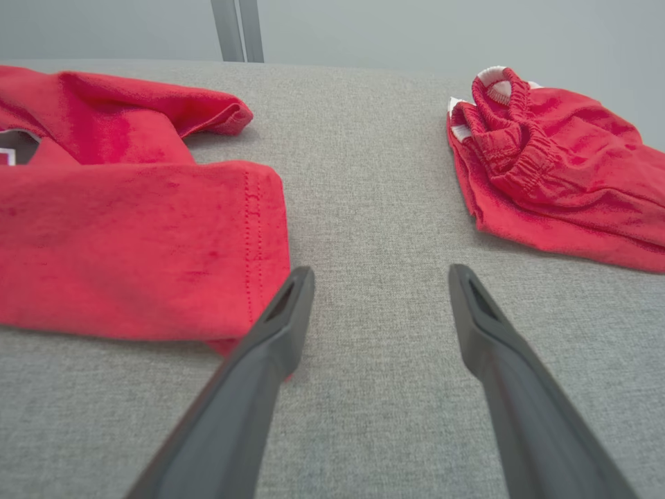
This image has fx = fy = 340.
Distance of the pale grey-green wall located at (411, 28) from the lens? Give it in cm. Number only.

60.4

The narrow grey upright post located at (231, 28): how much farther than the surface at (656, 246)? Give it in cm. Number only.

43.4

Could you tell me how far apart the pale grey-green wall located at (411, 28) and the narrow grey upright post located at (231, 28) really are? Give it in cm. Number only.

32.3

